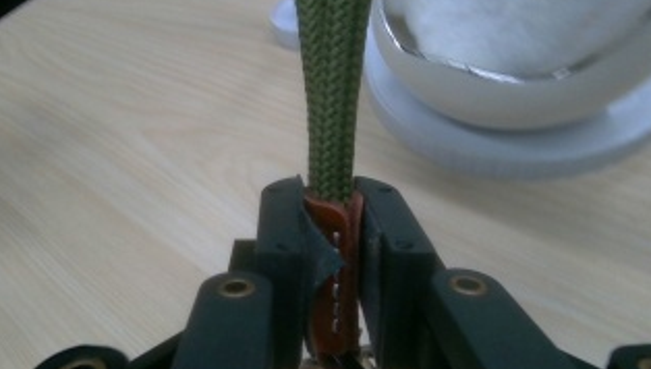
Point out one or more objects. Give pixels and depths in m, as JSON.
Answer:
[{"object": "white bowl", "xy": [550, 50], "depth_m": 0.168}]

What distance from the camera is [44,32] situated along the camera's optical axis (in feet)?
1.334

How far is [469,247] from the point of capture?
21.7 centimetres

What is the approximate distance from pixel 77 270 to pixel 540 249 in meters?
0.237

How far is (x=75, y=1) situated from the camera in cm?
43.2

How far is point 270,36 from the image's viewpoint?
344 mm

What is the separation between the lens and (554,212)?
0.728 ft

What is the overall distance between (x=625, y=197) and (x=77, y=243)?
287 mm

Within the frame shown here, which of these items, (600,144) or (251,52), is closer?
(600,144)

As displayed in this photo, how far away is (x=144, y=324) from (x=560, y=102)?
21.2 centimetres

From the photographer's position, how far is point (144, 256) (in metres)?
0.240

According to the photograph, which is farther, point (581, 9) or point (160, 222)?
point (160, 222)

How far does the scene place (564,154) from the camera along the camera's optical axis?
22.5 cm

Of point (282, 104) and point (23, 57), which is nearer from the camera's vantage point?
point (282, 104)

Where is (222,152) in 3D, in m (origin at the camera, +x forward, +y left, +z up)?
(0.278, 0.065, 0.020)

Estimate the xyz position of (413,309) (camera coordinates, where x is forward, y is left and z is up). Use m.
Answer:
(0.075, -0.014, -0.021)

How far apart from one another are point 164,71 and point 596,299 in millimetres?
307

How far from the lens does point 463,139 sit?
0.239 m
